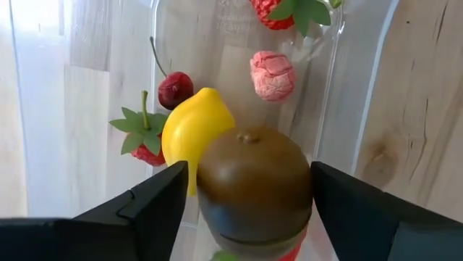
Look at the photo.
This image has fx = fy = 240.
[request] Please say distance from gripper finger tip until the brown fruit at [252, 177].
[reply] roughly 2.4 centimetres
